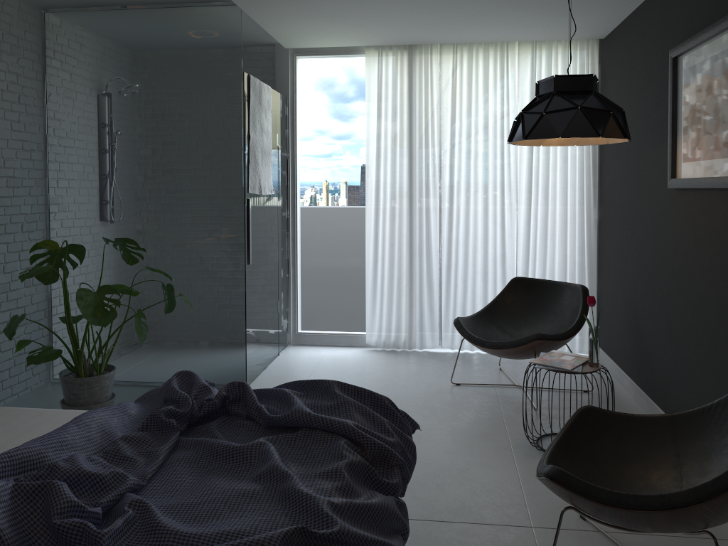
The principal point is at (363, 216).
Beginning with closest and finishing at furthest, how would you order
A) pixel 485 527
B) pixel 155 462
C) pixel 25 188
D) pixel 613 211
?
pixel 155 462 → pixel 485 527 → pixel 25 188 → pixel 613 211

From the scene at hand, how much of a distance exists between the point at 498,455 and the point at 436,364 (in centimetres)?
164

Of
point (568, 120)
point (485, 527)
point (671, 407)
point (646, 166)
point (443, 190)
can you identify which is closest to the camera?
point (485, 527)

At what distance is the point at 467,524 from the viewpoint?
250cm

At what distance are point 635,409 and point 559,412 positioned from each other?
652 millimetres

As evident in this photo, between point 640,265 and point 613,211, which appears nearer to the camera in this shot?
point 640,265

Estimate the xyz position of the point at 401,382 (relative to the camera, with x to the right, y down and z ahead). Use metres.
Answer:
(0.26, 1.14, 4.34)

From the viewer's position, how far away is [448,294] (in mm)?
5088

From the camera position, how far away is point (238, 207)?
414cm

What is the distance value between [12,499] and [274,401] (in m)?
0.89

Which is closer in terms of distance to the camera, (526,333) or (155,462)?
(155,462)

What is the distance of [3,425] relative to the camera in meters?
2.39

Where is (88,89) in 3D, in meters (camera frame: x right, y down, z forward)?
(-1.86, -0.86, 4.24)

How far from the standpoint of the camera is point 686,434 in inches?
91.8

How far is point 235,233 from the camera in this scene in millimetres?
4151

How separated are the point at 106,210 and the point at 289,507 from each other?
3218mm

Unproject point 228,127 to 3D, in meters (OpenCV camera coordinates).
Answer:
(-0.89, -0.59, 4.13)

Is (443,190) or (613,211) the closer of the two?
(613,211)

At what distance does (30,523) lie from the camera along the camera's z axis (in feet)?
4.88

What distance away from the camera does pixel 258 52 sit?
211 inches

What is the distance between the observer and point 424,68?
5.04 meters

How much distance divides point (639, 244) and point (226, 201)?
2649mm

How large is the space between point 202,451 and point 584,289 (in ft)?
9.79
